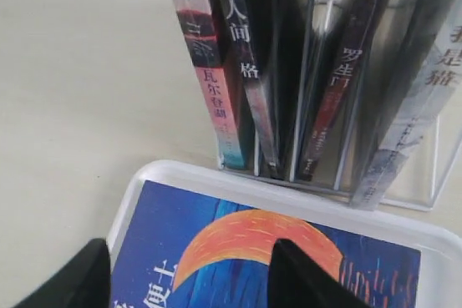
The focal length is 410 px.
**Question:** A person facing toward the camera: which side of the grey-white-spined book at (420, 93) is the red-and-teal-spined book at (211, 76) on for them, right or left?
**Answer:** Right

**Question:** If I exchange the positions of the grey-white-spined book at (420, 93) and the red-and-teal-spined book at (211, 76), which way does the grey-white-spined book at (420, 93) travel in this photo, left or right?
**Answer:** Left

